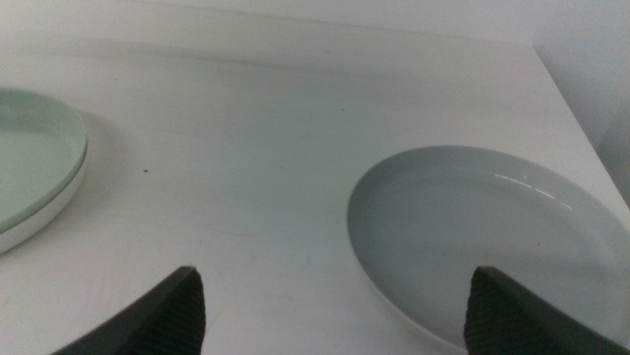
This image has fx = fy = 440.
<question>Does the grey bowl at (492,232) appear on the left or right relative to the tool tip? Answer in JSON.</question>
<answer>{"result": "right"}</answer>
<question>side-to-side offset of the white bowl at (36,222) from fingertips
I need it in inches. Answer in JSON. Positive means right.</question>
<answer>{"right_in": -7.3}</answer>
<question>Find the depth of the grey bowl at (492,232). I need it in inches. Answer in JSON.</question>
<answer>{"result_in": 12.1}</answer>
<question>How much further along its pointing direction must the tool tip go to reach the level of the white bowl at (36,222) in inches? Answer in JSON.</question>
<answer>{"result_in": 6.2}</answer>
